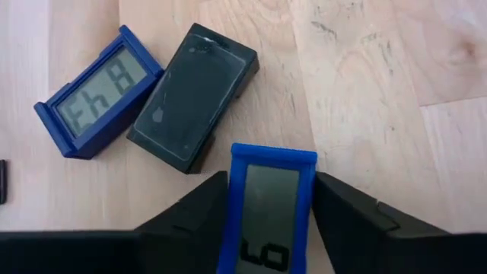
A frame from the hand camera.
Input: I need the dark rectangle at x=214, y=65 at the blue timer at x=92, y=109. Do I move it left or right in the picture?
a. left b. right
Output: a. left
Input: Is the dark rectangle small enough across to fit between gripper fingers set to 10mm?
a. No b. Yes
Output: a. No
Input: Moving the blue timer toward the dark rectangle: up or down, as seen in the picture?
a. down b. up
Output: b. up
